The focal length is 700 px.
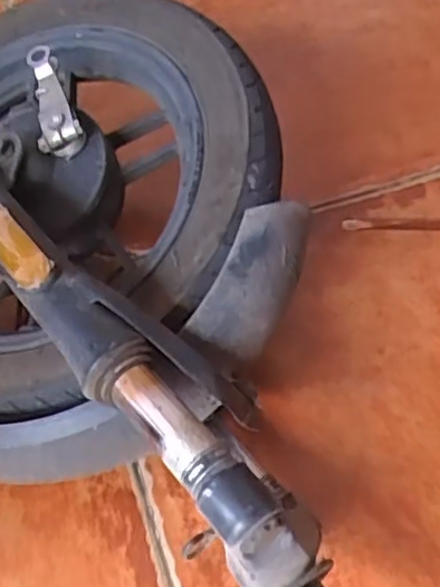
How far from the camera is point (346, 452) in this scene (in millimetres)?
516

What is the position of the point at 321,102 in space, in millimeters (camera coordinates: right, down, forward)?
(100, -190, 720)

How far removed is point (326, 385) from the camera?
54.6 cm

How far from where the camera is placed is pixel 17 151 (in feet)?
1.580

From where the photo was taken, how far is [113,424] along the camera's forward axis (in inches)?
16.03

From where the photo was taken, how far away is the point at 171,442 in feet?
1.160

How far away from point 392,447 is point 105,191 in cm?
28.0

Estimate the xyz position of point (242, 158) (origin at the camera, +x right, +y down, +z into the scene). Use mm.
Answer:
(14, -88, 463)

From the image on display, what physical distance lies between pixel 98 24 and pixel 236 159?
177mm

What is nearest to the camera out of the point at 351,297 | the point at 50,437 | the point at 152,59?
the point at 50,437

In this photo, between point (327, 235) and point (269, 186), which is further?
point (327, 235)

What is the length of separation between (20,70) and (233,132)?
20.6cm

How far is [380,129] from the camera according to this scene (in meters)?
0.704

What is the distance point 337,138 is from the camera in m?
0.697

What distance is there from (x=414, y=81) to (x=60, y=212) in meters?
0.428

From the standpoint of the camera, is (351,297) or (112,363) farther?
(351,297)

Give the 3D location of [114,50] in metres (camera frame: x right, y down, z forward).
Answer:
(-0.082, -0.186, 0.543)

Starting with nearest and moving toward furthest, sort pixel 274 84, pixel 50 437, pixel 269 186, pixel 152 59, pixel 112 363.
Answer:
pixel 112 363
pixel 50 437
pixel 269 186
pixel 152 59
pixel 274 84

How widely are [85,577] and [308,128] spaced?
45.9 centimetres

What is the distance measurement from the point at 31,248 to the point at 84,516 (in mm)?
204

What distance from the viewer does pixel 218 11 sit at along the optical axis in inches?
31.91

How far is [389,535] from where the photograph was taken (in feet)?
1.576

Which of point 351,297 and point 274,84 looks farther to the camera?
point 274,84
